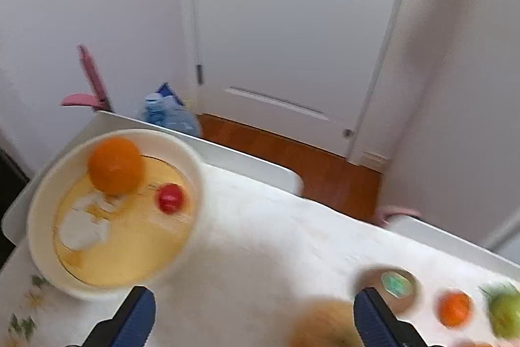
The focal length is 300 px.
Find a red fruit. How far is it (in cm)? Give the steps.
Position in the image: (170, 197)
Edges: (170, 183), (170, 214)
Size in pixels = 214 - 183 = 31 px
Actual size ≈ 3.0 cm
Depth = focal length · actual size / size in pixels = 300 · 3.0 / 31 = 29.0 cm
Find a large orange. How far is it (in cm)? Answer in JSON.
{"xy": [116, 167], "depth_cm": 27.2}
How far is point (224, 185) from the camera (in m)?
0.319
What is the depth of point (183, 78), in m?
1.260
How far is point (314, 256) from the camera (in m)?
0.280
